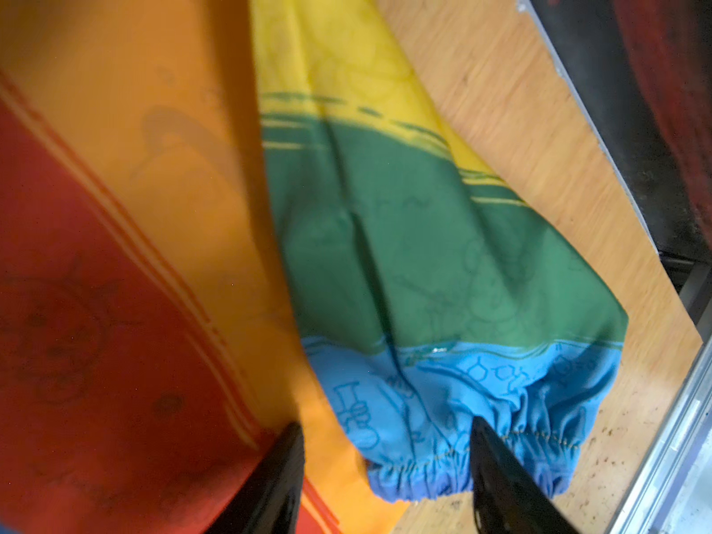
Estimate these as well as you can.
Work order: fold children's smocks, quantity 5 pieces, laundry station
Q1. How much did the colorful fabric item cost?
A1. The photo doesn't show what it cost, so I can't tell.

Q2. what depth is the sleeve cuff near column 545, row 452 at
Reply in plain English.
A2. 11.0 cm.

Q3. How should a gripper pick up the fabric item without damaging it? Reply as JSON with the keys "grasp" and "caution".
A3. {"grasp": "Pinch a fold of the cloth gently between the fingers and lift slowly", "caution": "Avoid pulling hard on the gathered elastic edge or dragging the cloth"}

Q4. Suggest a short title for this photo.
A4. Colorful fabric on a wooden surface

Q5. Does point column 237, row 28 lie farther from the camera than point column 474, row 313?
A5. no

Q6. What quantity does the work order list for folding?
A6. 5 pieces

